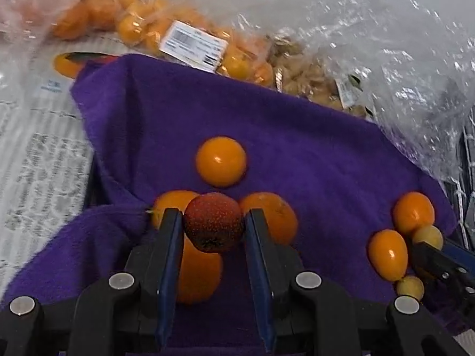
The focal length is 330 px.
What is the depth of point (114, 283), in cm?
7.5
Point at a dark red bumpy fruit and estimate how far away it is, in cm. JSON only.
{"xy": [212, 223], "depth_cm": 11.9}
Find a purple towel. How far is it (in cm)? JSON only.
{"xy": [298, 148], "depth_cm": 29.1}
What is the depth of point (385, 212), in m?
0.27
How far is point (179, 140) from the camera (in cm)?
24.6
